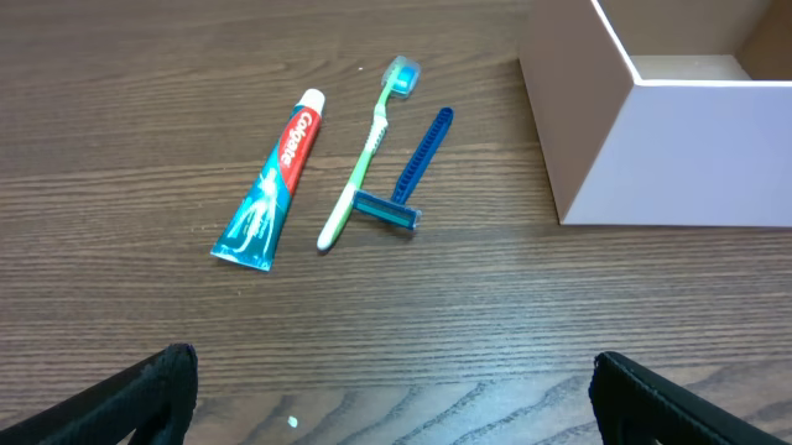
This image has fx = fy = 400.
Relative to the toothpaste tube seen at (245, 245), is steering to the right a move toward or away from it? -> away from
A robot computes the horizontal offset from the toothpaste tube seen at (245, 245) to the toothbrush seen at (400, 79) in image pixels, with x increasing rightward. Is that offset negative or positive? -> positive
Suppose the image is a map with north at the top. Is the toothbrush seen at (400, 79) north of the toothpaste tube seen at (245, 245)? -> yes
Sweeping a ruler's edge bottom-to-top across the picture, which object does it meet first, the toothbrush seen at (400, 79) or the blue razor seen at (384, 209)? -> the blue razor
